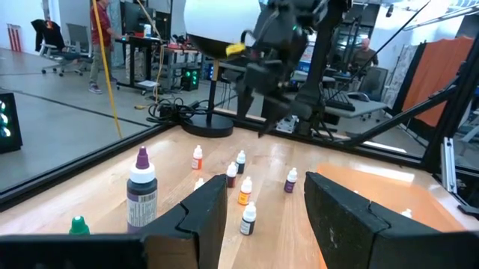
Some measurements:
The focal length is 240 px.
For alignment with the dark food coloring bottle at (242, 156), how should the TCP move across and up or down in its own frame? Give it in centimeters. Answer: It's 1.1 cm left and 15.1 cm down.
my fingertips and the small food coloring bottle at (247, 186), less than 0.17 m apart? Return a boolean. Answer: False
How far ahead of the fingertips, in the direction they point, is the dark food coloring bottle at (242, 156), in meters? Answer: About 0.356 m along the axis.
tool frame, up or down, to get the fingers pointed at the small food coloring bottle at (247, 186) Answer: Go down.
